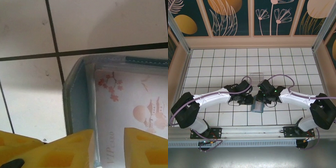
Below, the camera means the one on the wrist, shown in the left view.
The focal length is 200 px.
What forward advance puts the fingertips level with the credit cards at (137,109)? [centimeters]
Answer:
4.3 cm
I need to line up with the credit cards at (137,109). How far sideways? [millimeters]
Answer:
right by 21 mm
